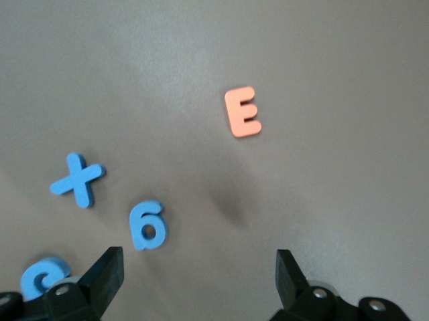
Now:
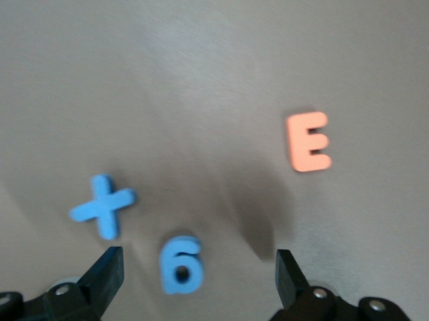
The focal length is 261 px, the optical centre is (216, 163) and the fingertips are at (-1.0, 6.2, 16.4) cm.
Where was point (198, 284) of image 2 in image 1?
[162, 239]
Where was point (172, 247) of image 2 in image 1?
[139, 209]
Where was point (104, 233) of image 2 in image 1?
[80, 203]
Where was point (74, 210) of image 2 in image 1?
[54, 186]
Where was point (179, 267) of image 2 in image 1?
[145, 225]
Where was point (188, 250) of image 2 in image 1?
[151, 210]
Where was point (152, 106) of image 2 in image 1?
[113, 94]
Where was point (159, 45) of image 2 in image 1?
[116, 43]
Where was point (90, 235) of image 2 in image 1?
[68, 206]
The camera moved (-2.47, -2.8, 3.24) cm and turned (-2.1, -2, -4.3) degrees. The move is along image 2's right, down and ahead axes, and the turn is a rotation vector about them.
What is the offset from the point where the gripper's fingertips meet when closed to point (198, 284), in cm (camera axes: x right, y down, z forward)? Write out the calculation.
In image 1: (162, 239)
Lens distortion: small
Without the rotation = (162, 239) rotated by (2.1, 2, 4.3) degrees = (167, 224)
Shift in y = 224 - 284 = -60 px
Pixels from centre = 224 - 163 = 61 px
Depth = (focal length · move down - pixels from centre · move ahead) / shift = (261 · (-2.8) - 61 · 3.24) / (-60) = (-730.8 - 197.64) / (-60) = -928.44 / (-60) = 15.5 cm
Right of the camera = (x - centre x) · depth / focal length = (198 - 216) · 15.5 / 261 = -1.1 cm
Down from the camera = (y - centre y) · depth / focal length = (284 - 163) · 15.5 / 261 = 7.2 cm
Offset = (right, down, depth) - fingertips = (-1.1, 7.2, 15.5) - (-1.0, 6.2, 16.4) = (-0.1, 1.0, -0.9) cm
Is that point where the fingertips would close? yes
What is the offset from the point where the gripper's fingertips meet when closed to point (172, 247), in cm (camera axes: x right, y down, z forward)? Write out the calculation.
In image 1: (139, 209)
Lens distortion: small
Without the rotation = (139, 209) rotated by (2.1, 2, 4.3) degrees = (146, 193)
Shift in y = 193 - 247 = -54 px
Pixels from centre = 193 - 163 = 30 px
Depth = (focal length · move down - pixels from centre · move ahead) / shift = (261 · (-2.8) - 30 · 3.24) / (-54) = (-730.8 - 97.2) / (-54) = -828 / (-54) = 15.3 cm
Right of the camera = (x - centre x) · depth / focal length = (172 - 216) · 15.3 / 261 = -2.6 cm
Down from the camera = (y - centre y) · depth / focal length = (247 - 163) · 15.3 / 261 = 4.9 cm
Offset = (right, down, depth) - fingertips = (-2.6, 4.9, 15.3) - (-1.0, 6.2, 16.4) = (-1.6, -1.3, -1.1) cm
Is that point where the fingertips would close? maybe
